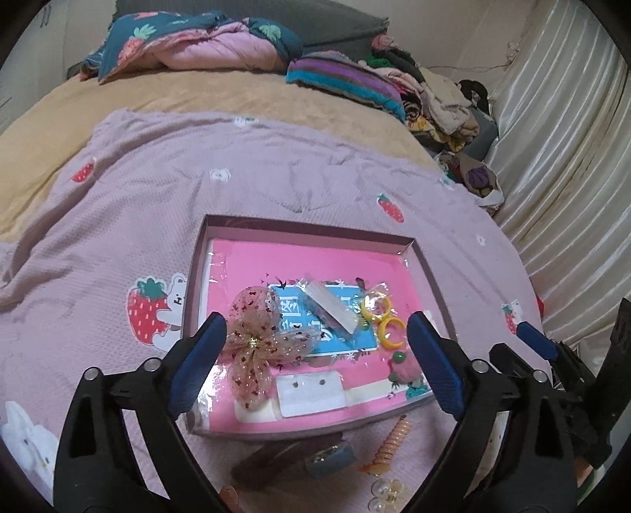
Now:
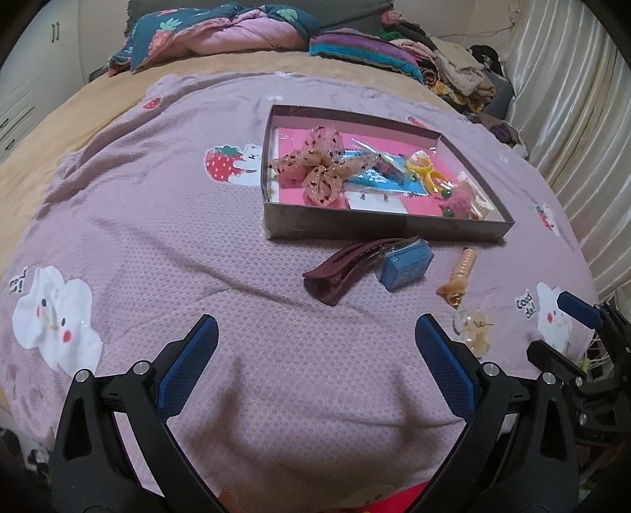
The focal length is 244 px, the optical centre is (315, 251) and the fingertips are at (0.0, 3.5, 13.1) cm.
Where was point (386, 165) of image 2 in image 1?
[333, 319]
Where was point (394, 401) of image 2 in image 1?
out of view
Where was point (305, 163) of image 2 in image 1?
[231, 347]
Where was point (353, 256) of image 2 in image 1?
[277, 460]
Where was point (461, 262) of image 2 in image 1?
[392, 439]
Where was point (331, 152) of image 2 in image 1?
[264, 326]
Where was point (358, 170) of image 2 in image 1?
[292, 357]
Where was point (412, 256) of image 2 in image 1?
[337, 457]
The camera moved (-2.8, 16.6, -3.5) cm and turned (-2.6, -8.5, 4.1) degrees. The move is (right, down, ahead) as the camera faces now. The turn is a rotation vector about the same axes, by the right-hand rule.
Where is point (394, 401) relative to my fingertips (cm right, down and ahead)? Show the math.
Same point in image 1: out of view, so can't triangulate
Depth by eye ~ 14.0 cm
Right of the camera ~ 5.6 cm
Down from the camera ~ 10.4 cm
Offset = (right, down, depth) - fingertips = (5.6, 10.4, 14.0) - (0.0, 3.5, 13.1) = (5.6, 6.9, 0.9) cm
Between the fingers? no
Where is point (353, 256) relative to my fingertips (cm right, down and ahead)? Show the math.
Same point in image 1: (277, 460)
Lens distortion: too large to triangulate
Depth by eye ~ 18.1 cm
Right of the camera = (x - centre x) * depth / focal length = (353 - 315) * 18.1 / 244 = 2.8 cm
Down from the camera = (y - centre y) * depth / focal length = (256 - 251) * 18.1 / 244 = 0.4 cm
Offset = (right, down, depth) - fingertips = (2.8, 0.4, 18.1) - (0.0, 3.5, 13.1) = (2.8, -3.1, 5.0) cm
Between the fingers? no
